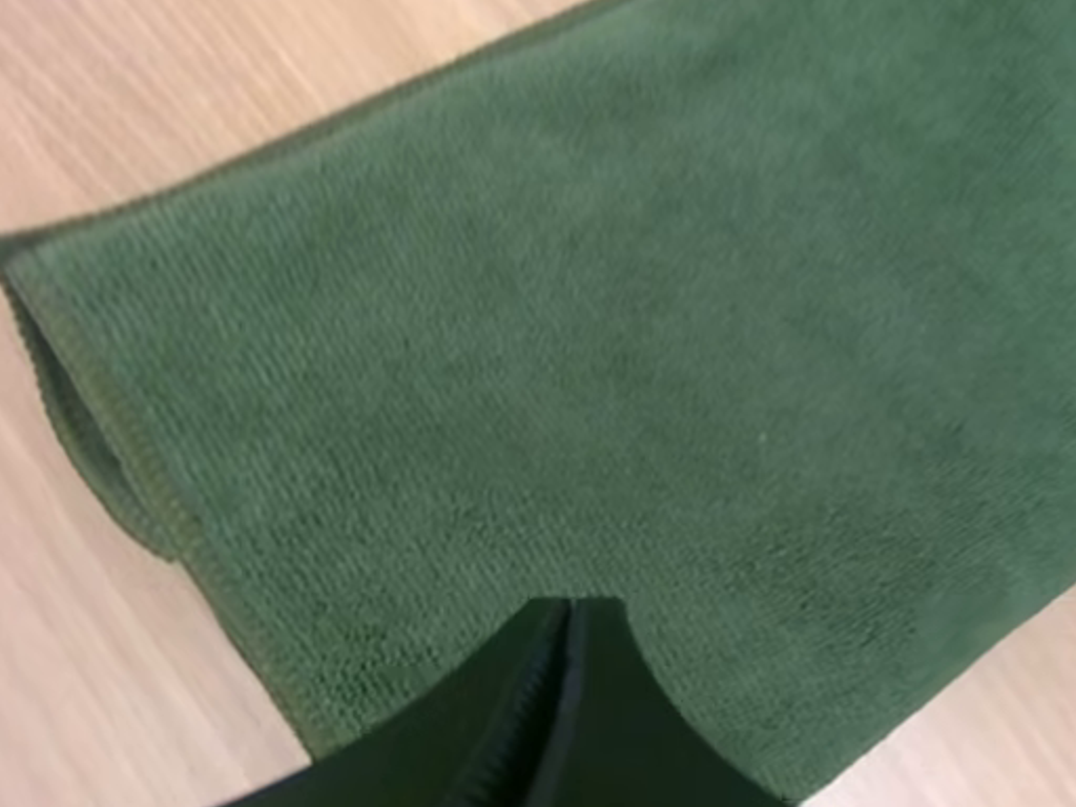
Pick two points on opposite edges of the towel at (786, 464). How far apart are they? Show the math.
Real span ≈ 19.4 cm
Edges: (598, 3), (894, 727)
Apparent span = √((894 - 598)² + (727 - 3)²) = 782 px
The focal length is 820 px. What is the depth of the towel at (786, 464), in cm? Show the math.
Depth = focal length × real span / apparent span = 820 × 19.4 / 782 = 20.3 cm
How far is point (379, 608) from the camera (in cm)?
17.0
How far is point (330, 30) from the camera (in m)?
0.206
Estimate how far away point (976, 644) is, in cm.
19.5
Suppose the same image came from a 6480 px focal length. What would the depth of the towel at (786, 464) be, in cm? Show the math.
Depth = focal length × real span / apparent span = 6480 × 19.4 / 782 = 160.8 cm
